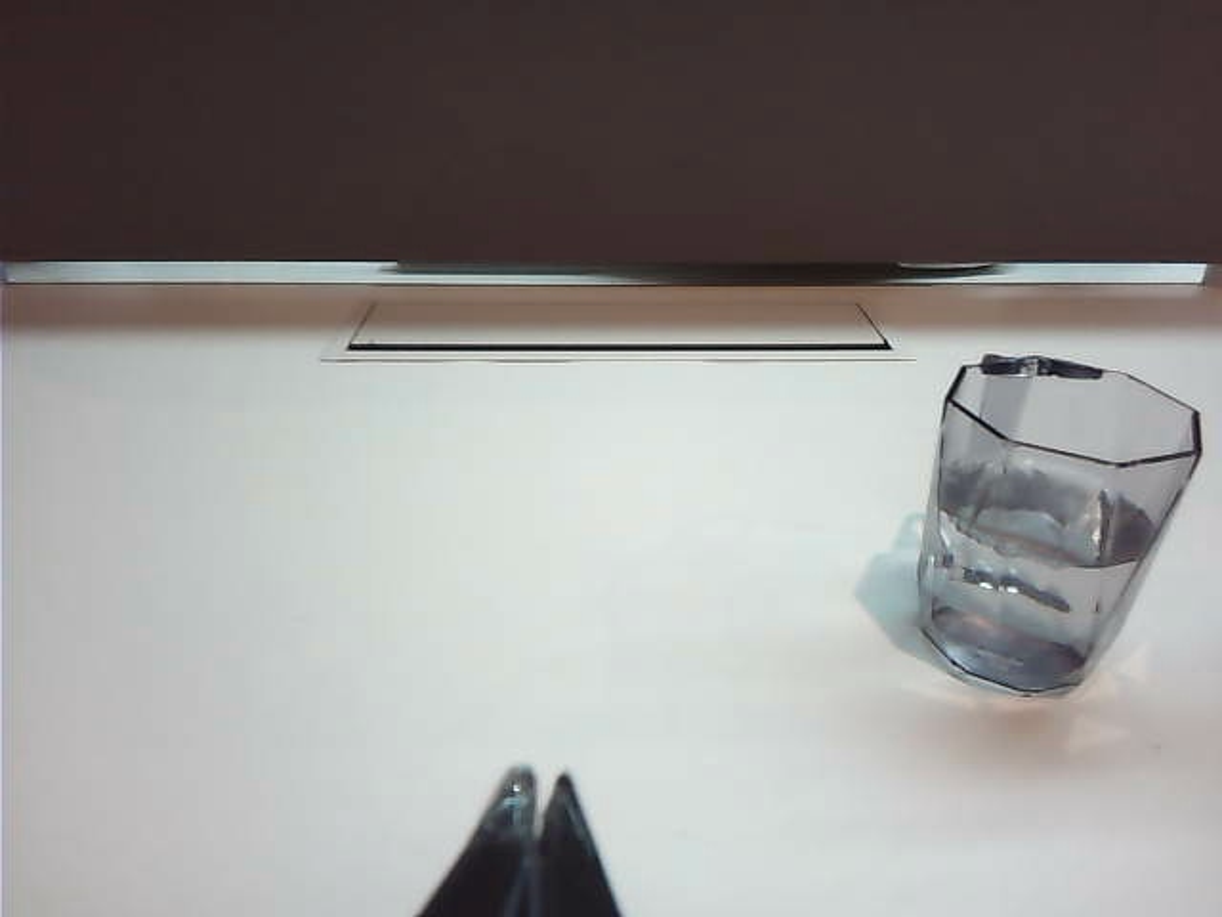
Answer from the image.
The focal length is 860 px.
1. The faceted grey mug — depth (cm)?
approx. 26.5 cm
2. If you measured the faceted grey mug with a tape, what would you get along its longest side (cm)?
approx. 12.3 cm
